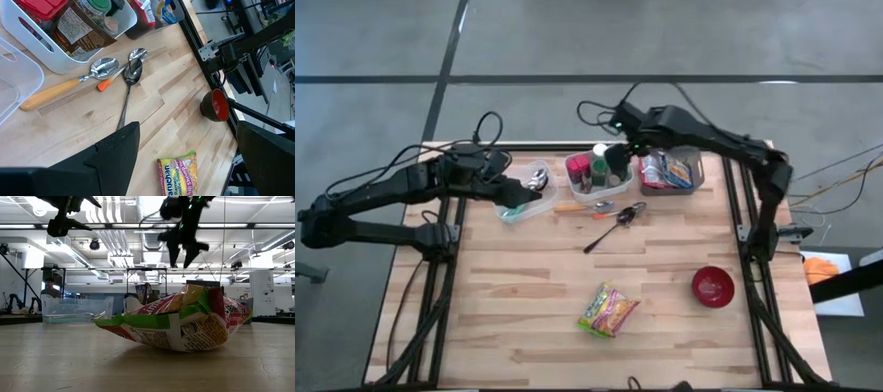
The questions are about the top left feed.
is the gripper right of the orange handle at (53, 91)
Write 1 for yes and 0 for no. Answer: 1
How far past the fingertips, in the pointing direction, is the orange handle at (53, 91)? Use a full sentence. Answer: The approach-axis offset between the TCP and the orange handle at (53, 91) is 19.0 cm.
